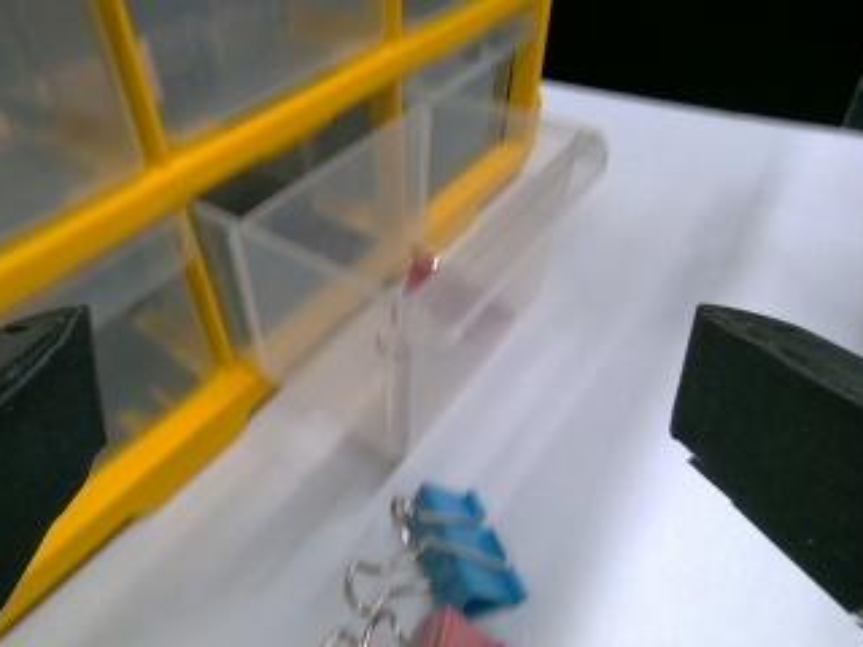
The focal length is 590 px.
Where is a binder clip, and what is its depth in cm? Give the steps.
Position in the image: (454, 545)
Edge pixels: (435, 486), (435, 599)
Size in pixels = 599 - 486 = 113 px
True size ~ 3.7 cm
Depth = focal length * true size / size in pixels = 590 * 3.7 / 113 = 19.3 cm
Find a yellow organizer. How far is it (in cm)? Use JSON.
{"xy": [12, 168], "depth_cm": 14.8}
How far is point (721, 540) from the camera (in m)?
0.205
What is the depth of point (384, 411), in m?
0.198
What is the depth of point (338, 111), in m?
0.239
